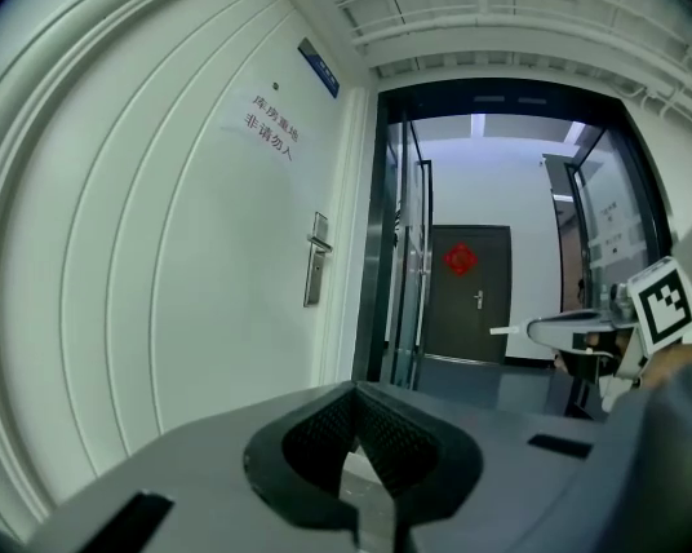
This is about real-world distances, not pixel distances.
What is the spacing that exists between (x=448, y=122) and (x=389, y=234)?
439.0cm

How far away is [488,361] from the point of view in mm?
2680

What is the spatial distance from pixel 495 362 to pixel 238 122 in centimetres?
402.7

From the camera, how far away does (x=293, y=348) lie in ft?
1.956

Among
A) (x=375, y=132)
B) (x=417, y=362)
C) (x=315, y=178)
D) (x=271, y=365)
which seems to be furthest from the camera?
(x=417, y=362)

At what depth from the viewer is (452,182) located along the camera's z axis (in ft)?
10.909

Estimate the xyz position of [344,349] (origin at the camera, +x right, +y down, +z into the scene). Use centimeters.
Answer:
(-1.0, 32.5, 83.3)

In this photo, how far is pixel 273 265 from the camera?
52.6 centimetres

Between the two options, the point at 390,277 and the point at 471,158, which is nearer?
the point at 390,277

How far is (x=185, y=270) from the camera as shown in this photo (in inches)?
12.53

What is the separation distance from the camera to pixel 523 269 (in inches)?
104.12

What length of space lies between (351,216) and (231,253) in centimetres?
52.3

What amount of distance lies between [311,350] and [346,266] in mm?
351

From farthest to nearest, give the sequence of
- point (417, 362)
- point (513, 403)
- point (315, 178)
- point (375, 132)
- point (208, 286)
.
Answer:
point (513, 403)
point (417, 362)
point (375, 132)
point (315, 178)
point (208, 286)

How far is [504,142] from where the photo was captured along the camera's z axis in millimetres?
2932

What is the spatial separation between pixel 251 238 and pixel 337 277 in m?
0.369

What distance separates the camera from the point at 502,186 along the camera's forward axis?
2918 millimetres

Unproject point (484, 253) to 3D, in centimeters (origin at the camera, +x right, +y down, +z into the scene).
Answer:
(241.9, -41.0, 295.4)

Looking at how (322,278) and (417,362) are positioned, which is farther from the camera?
(417,362)

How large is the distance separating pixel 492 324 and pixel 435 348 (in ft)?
3.481

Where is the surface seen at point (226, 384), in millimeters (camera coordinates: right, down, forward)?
(-284, 253, 385)

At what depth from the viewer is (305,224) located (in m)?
0.636

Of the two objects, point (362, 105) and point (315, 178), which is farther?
point (362, 105)
